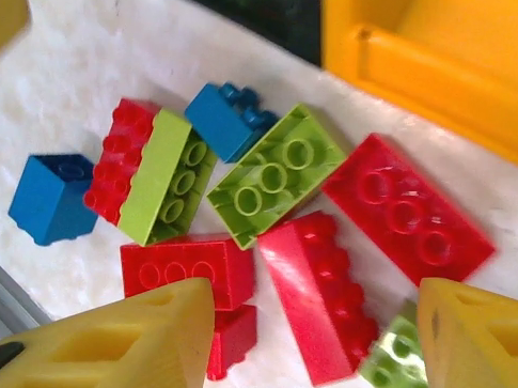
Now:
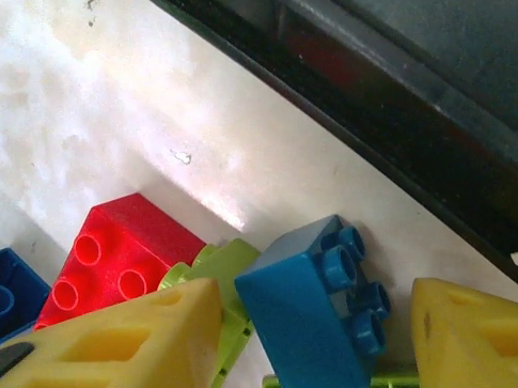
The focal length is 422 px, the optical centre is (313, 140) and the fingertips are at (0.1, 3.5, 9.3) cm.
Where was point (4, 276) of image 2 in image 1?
[79, 163]
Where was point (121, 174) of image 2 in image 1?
[137, 92]
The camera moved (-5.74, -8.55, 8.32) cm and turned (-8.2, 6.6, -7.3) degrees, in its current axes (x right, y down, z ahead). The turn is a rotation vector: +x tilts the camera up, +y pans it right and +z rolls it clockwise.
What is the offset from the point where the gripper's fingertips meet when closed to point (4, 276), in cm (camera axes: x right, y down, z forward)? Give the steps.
In image 1: (79, 163)
Lens distortion: small
Without the rotation = (79, 163) rotated by (8.2, -6.6, 7.3) degrees = (11, 66)
Shift in y = 66 - 276 = -210 px
Pixels from centre = 66 - 140 = -74 px
Depth = (focal length · move down - pixels from centre · move ahead) / shift = (422 · (-8.55) - (-74) · 8.32) / (-210) = (-3608.1 - (-615.68)) / (-210) = -2992.42 / (-210) = 14.2 cm
Right of the camera = (x - centre x) · depth / focal length = (4 - 313) · 14.2 / 422 = -10.4 cm
Down from the camera = (y - centre y) · depth / focal length = (276 - 140) · 14.2 / 422 = 4.6 cm
From the fingertips = (right, down, depth) - fingertips = (-10.4, 4.6, 14.2) - (0.1, 3.5, 9.3) = (-10.5, 1.1, 4.9) cm
If I closed now, would that point be between the fingertips? no
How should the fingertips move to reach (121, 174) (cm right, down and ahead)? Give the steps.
In image 1: (137, 92)
Lens distortion: small
Without the rotation = (137, 92) rotated by (8.2, -6.6, 7.3) degrees = (82, -3)
Shift in y = -3 - 174 = -177 px
Pixels from centre = -3 - 140 = -143 px
Depth = (focal length · move down - pixels from centre · move ahead) / shift = (422 · (-8.55) - (-143) · 8.32) / (-177) = (-3608.1 - (-1189.76)) / (-177) = -2418.34 / (-177) = 13.7 cm
Right of the camera = (x - centre x) · depth / focal length = (121 - 313) · 13.7 / 422 = -6.2 cm
Down from the camera = (y - centre y) · depth / focal length = (174 - 140) · 13.7 / 422 = 1.1 cm
From the fingertips = (right, down, depth) - fingertips = (-6.2, 1.1, 13.7) - (0.1, 3.5, 9.3) = (-6.3, -2.4, 4.4) cm
If I closed now, would that point be between the fingertips? no
